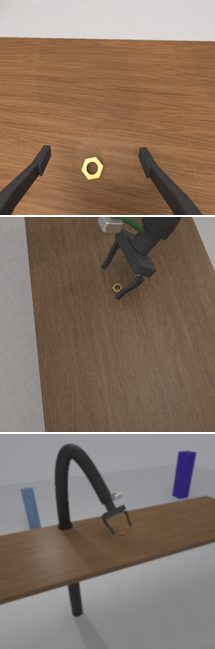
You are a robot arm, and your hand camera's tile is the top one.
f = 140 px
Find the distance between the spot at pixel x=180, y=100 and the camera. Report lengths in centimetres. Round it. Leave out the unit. 23
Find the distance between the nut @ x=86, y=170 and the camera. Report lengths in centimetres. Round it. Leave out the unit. 19
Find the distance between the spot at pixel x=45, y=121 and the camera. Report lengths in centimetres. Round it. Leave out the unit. 23
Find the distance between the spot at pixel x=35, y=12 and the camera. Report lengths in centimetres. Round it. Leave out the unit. 160
